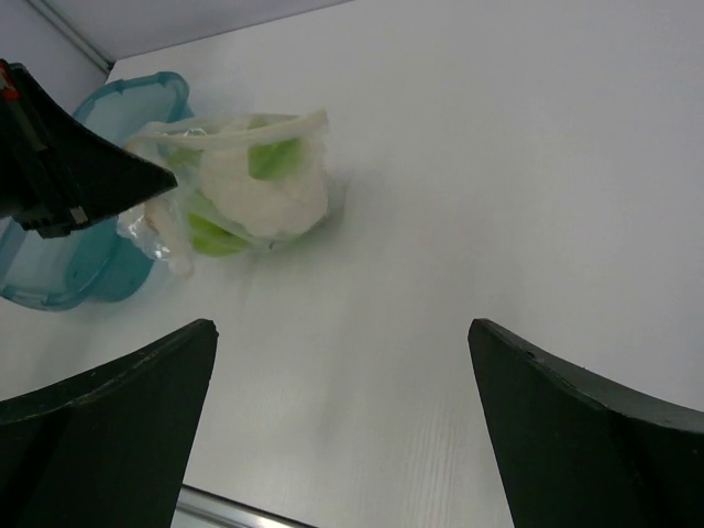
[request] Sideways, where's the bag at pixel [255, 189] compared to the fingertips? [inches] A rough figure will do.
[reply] Left by 3 in
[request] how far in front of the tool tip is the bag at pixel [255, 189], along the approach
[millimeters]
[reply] 228 mm
